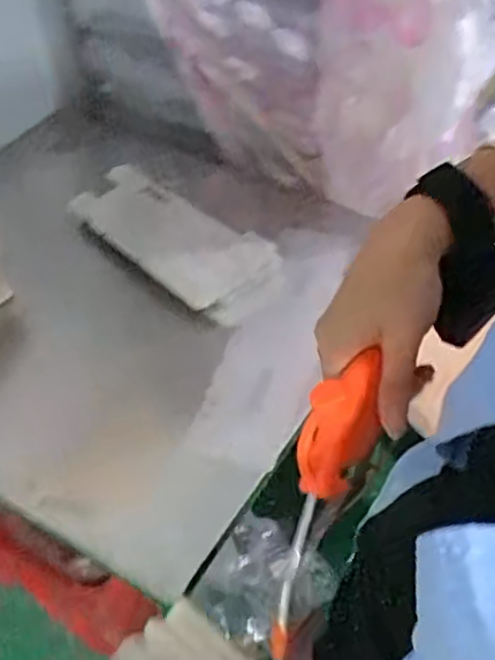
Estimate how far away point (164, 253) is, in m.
0.956
